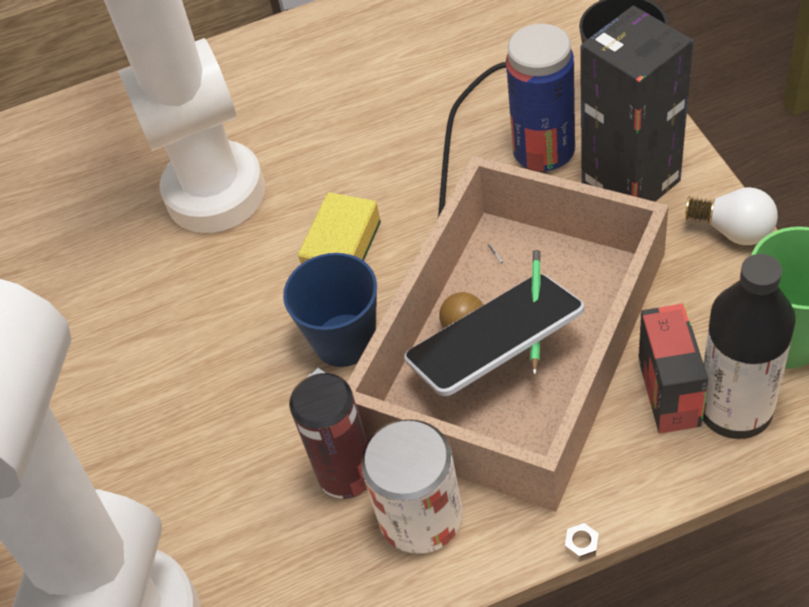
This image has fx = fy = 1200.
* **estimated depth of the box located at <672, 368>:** 40.1 in.
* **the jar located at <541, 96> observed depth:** 46.4 in.
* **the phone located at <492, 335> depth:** 42.7 in.
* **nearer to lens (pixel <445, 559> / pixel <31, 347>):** Pixel <31, 347>.
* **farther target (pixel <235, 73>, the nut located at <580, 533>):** Pixel <235, 73>.
